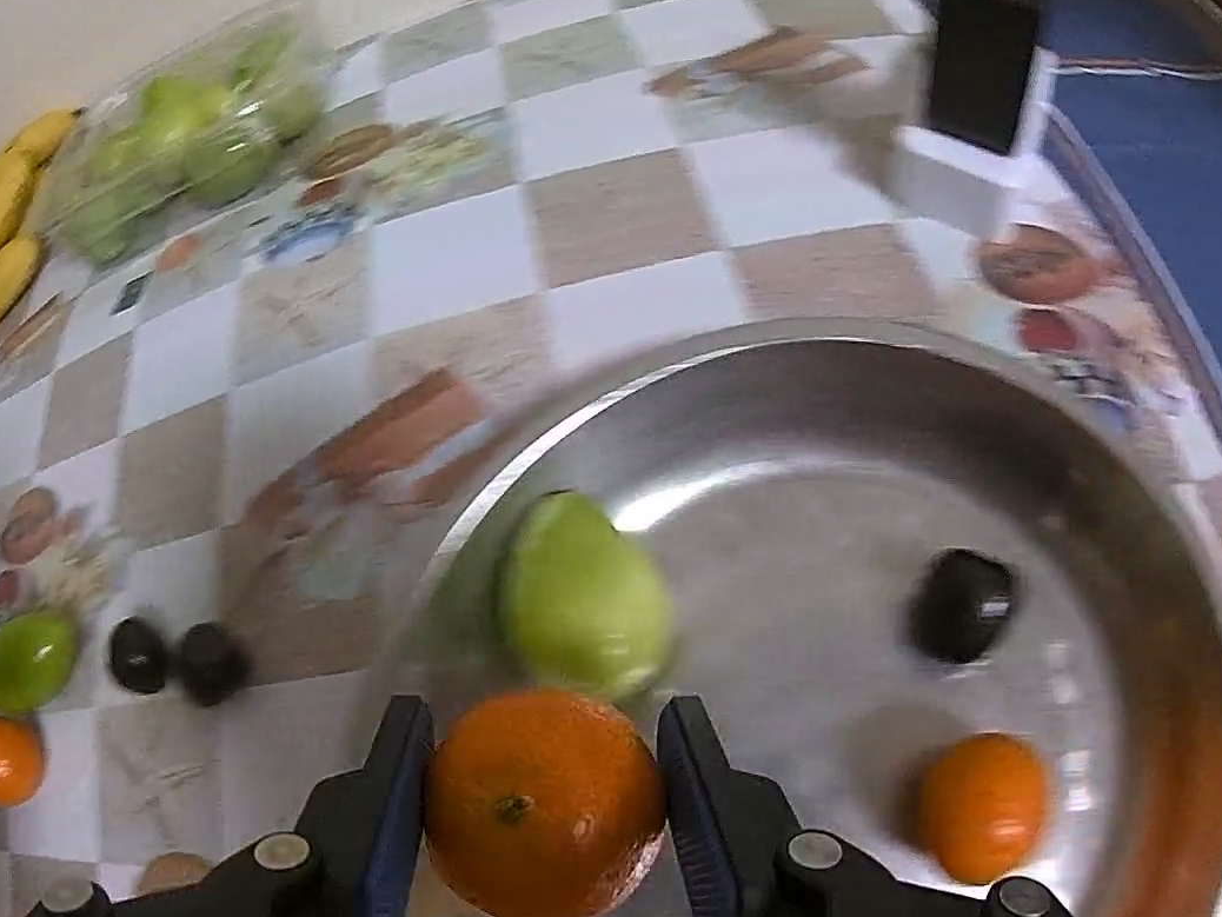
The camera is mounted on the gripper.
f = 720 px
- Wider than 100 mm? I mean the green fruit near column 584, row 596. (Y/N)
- N
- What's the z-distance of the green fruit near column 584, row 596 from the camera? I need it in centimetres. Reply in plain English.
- The green fruit near column 584, row 596 sits 16.9 cm from the camera.
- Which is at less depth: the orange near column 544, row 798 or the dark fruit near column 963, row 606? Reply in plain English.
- In this photo, of the orange near column 544, row 798 and the dark fruit near column 963, row 606, the one closer to the camera is the orange.
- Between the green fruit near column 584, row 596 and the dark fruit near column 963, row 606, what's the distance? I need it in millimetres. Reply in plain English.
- The real-world distance between the green fruit near column 584, row 596 and the dark fruit near column 963, row 606 is approximately 94 mm.
